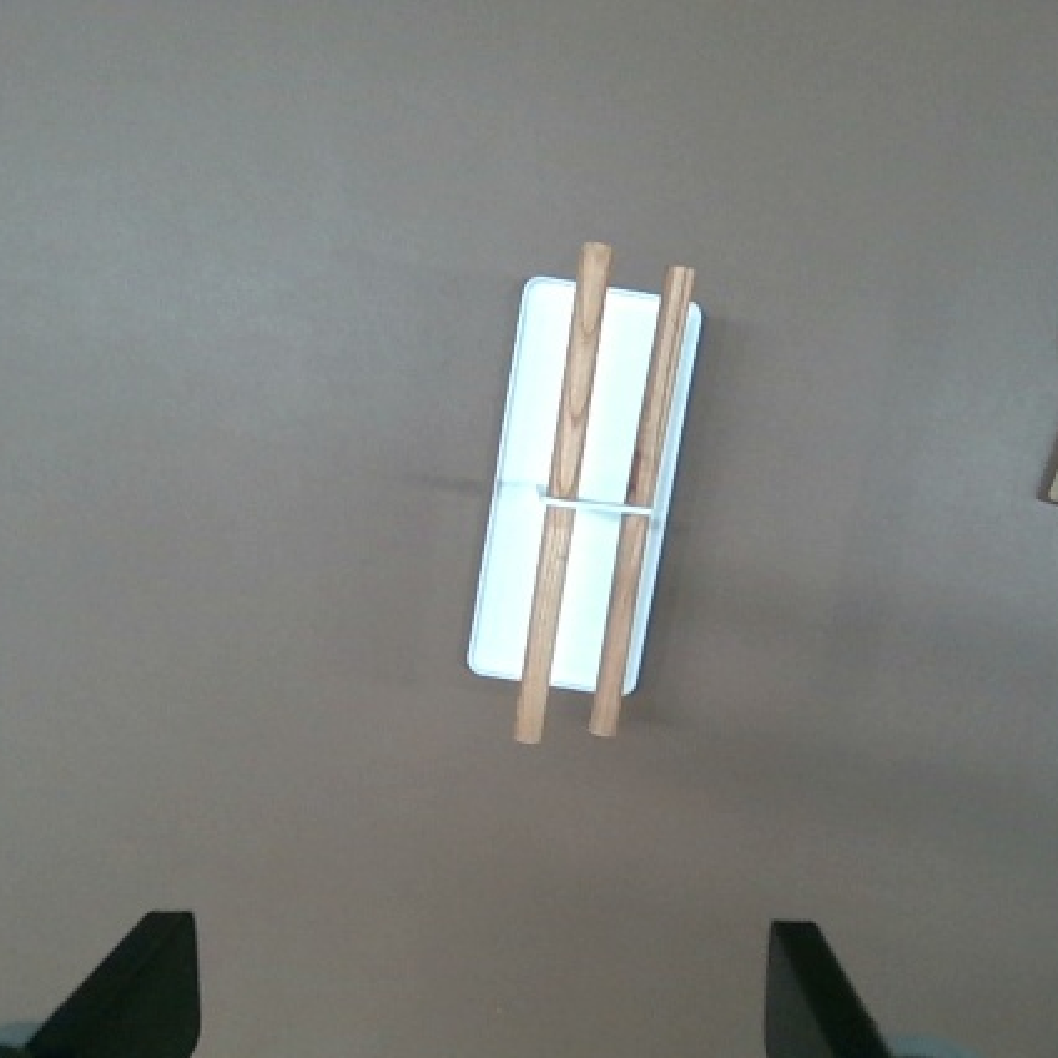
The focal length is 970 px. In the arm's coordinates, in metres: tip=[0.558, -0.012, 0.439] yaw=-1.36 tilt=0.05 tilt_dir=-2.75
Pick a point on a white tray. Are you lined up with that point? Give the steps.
White tray: at (500, 587)
Spot straight below the gripper: (522, 618)
Error right in the image ≈ -0.013 m
Error up in the image ≈ 0.018 m
Image right, in the arm's axes = (cos(yaw), sin(yaw)) = (cos(-1.36), sin(-1.36)) = (0.209, -0.978)
Image up, in the arm's axes = (-sin(yaw), cos(yaw)) = (0.978, 0.209)
Move = error right · image right + error up · image up = -0.013 · (0.209, -0.978) + 0.018 · (0.978, 0.209) = (0.015, 0.016) m
Goal = tip + move = (0.558, -0.012) + (0.015, 0.016) = (0.573, 0.004) m
Distance to move = √(0.015² + 0.016²) = 0.022 m
Lined up (within 0.02 m)? 0.022 ≥ 0.02, so no
